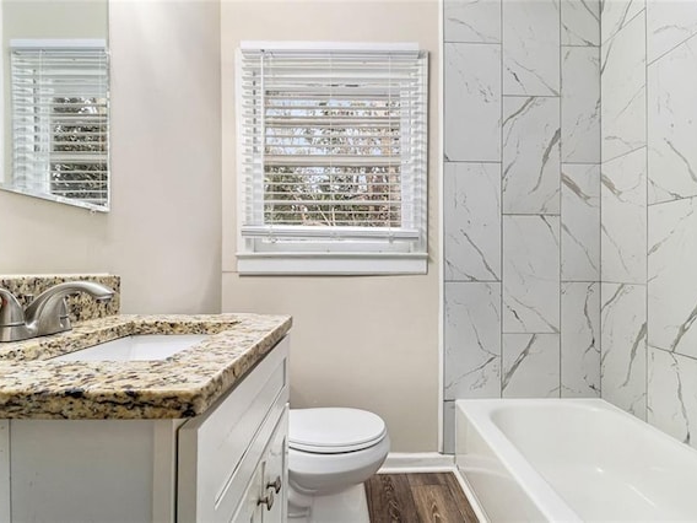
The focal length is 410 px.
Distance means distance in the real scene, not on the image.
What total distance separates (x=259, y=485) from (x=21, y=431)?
18.8 inches

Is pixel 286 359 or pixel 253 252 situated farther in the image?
pixel 253 252

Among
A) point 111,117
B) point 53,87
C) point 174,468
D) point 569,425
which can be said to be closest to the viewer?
point 174,468

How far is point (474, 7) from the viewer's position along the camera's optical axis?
197cm

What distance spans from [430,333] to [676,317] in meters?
0.97

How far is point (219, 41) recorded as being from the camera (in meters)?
1.96

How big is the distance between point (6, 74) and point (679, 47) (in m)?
2.12

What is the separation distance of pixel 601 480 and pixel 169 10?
2.56m

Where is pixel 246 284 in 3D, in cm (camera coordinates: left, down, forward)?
(49, 11, 198)

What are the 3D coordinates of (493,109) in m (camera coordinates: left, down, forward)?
(-0.70, -0.73, 1.97)

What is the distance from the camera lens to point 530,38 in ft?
6.46

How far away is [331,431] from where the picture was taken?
59.9 inches

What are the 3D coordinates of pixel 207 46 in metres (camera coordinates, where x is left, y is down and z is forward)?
(0.63, -0.97, 1.87)

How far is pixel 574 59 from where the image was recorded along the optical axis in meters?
1.97

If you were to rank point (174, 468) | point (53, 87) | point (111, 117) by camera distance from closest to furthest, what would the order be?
point (174, 468)
point (53, 87)
point (111, 117)

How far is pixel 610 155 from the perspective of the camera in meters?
1.89

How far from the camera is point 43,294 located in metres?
0.93

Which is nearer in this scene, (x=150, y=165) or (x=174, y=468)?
(x=174, y=468)

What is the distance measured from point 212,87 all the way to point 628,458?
7.82ft

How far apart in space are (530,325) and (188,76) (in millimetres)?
1896

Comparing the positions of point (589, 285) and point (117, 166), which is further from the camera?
point (589, 285)

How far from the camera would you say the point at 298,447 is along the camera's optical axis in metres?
1.43

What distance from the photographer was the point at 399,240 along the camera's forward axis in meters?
1.98
